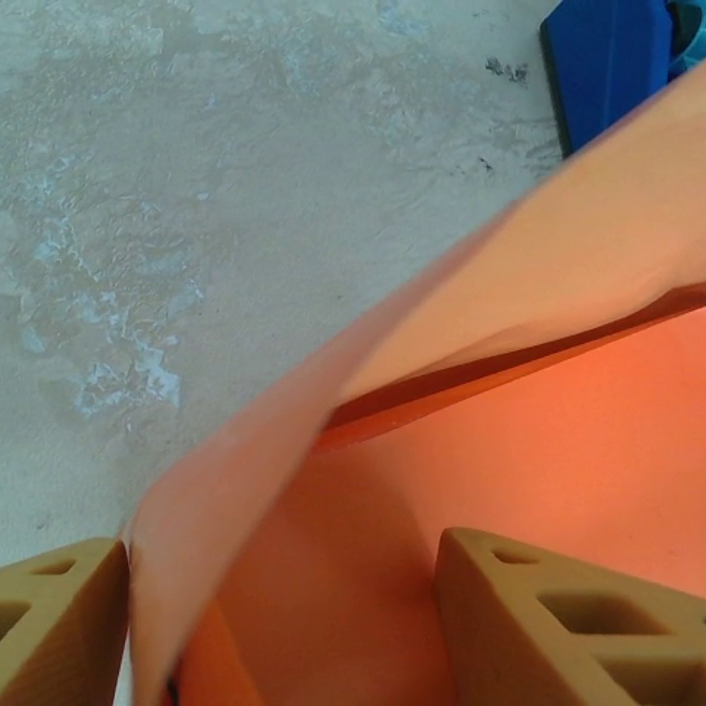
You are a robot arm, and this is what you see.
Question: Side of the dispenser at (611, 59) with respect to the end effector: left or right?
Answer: right

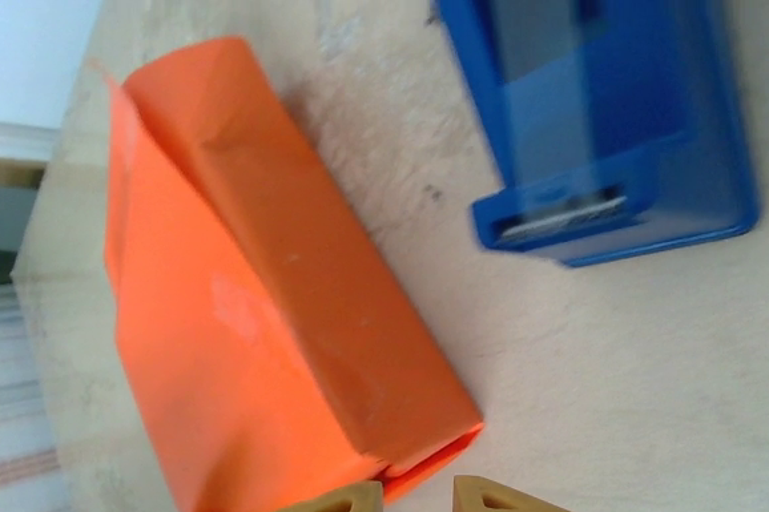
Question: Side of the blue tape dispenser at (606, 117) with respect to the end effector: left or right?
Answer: right

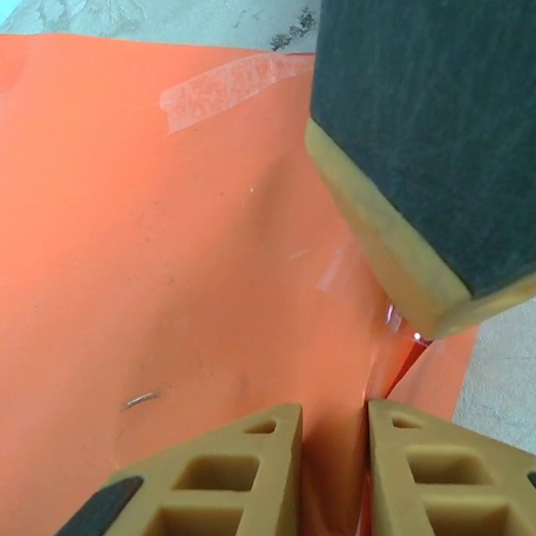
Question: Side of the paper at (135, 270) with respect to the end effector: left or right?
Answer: left

